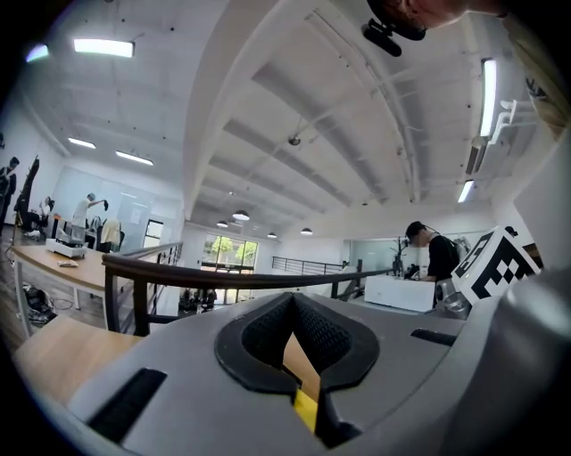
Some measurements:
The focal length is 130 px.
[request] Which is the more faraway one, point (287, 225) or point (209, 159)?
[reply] Point (287, 225)
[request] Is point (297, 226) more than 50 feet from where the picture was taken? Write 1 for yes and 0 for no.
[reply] 0
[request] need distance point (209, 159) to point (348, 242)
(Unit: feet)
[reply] 22.7 feet
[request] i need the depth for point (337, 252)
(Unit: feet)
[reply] 19.9 feet
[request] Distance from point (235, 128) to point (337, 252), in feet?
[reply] 19.8 feet
